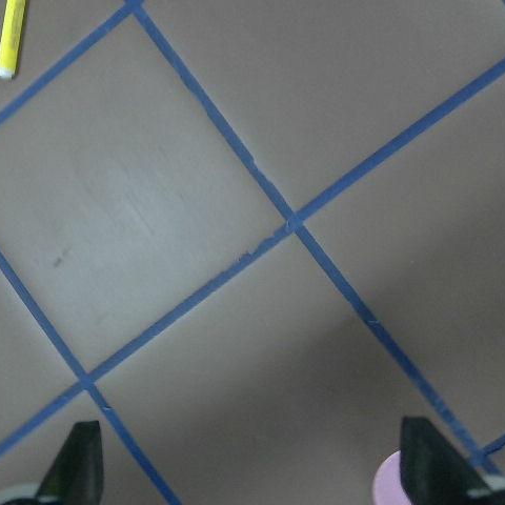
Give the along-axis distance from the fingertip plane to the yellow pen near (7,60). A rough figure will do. Estimated 31 cm.
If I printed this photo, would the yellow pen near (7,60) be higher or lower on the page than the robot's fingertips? In the photo, the yellow pen near (7,60) appears higher than the robot's fingertips.
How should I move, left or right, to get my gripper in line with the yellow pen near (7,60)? I'd say left.
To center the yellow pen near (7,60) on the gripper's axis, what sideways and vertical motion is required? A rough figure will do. Shift 20 cm to the left and 20 cm up.
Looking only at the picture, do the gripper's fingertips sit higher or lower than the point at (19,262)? The gripper's fingertips are lower in the picture.
